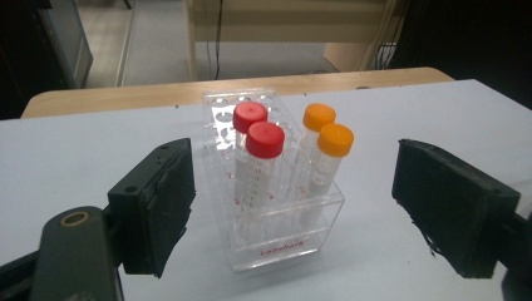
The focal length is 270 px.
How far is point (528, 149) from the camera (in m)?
0.392
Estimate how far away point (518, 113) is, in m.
0.475
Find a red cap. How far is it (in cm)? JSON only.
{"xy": [265, 141], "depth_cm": 14.5}
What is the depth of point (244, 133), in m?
0.163
